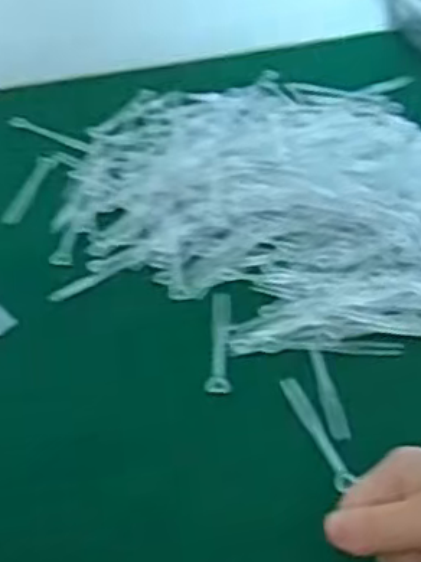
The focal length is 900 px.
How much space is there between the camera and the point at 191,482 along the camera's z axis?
0.526m

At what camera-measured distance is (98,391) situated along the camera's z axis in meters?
0.545

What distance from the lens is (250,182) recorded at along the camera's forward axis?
0.647 m

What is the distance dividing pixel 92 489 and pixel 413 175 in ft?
1.031

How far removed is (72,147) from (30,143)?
1.34 inches

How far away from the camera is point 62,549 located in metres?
0.513

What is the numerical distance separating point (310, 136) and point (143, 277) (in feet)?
0.598

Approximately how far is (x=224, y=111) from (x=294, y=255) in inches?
6.48

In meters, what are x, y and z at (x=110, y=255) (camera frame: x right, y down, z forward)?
(-0.067, -0.017, 0.617)

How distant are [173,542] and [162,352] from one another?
0.115m

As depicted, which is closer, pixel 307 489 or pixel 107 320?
pixel 307 489

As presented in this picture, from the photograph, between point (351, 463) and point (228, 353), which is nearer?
point (351, 463)

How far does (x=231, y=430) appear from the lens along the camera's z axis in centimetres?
53.0

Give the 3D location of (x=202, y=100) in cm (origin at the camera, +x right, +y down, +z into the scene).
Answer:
(-0.6, -14.8, 75.3)

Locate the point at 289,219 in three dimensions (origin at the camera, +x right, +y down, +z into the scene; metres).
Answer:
(0.055, -0.043, 0.628)

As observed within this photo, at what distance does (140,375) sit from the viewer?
54.9 centimetres

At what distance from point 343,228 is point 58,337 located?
0.206 m

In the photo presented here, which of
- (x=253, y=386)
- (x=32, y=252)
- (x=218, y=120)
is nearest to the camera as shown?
(x=253, y=386)

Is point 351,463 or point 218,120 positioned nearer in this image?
point 351,463

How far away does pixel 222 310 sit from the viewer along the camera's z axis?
572mm

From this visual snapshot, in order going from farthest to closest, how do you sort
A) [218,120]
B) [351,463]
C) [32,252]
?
[218,120] > [32,252] > [351,463]

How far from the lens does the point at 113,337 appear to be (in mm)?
564

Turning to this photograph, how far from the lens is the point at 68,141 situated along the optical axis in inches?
28.61
